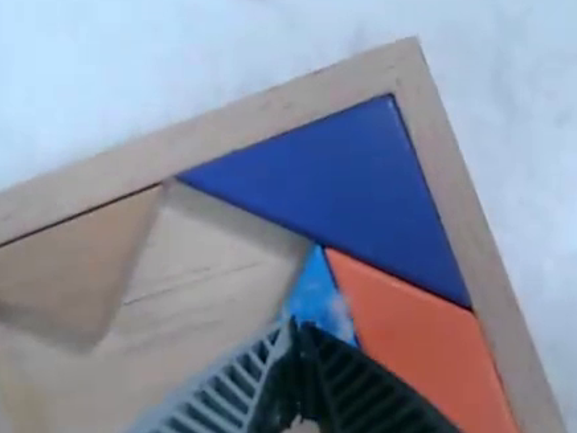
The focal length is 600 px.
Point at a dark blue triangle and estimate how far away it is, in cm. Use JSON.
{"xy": [334, 180], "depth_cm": 12.4}
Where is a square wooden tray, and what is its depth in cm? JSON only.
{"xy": [454, 178], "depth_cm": 12.7}
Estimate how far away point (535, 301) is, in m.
0.137
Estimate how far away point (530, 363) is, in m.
0.128
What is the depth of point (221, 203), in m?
0.130
